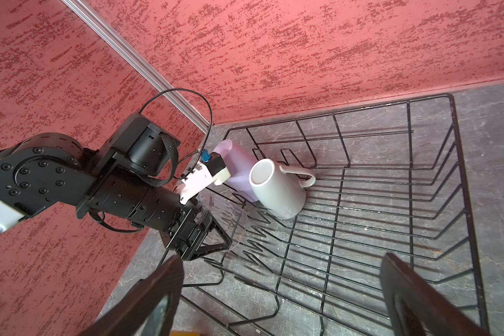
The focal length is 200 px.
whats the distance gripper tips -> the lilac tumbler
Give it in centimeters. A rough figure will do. 32
